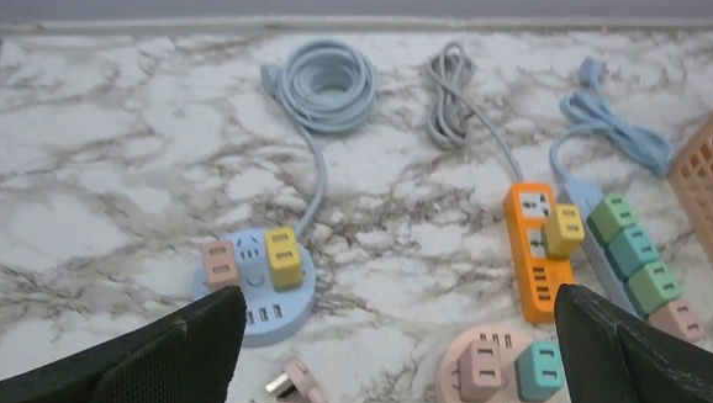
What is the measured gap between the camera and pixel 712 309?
541 millimetres

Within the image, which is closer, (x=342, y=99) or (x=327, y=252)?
(x=327, y=252)

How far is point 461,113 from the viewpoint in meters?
0.642

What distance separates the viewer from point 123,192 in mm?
579

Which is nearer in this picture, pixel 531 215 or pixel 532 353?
pixel 532 353

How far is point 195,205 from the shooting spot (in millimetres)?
575

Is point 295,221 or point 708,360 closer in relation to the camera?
point 708,360

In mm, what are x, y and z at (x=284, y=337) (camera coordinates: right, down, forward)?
(-64, 124, 492)

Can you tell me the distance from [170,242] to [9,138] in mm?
216

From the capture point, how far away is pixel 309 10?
2.549ft

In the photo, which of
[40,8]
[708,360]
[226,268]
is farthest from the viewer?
[40,8]

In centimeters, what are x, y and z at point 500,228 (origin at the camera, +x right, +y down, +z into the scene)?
(16.2, 3.0, 58.6)

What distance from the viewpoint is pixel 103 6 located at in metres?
0.732

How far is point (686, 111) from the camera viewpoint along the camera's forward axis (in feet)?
2.403

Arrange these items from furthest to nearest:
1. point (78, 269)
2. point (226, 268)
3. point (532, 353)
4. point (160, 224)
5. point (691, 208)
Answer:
point (691, 208), point (160, 224), point (78, 269), point (226, 268), point (532, 353)

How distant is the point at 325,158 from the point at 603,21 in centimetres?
54.7

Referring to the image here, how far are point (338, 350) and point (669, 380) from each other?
1.428 feet

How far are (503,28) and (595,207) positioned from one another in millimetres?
376

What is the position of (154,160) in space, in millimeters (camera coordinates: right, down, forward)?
(-213, -42, 606)

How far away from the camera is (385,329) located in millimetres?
507

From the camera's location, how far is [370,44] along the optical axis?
29.62 inches

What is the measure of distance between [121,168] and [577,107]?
0.566 m

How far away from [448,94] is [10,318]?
0.507 metres
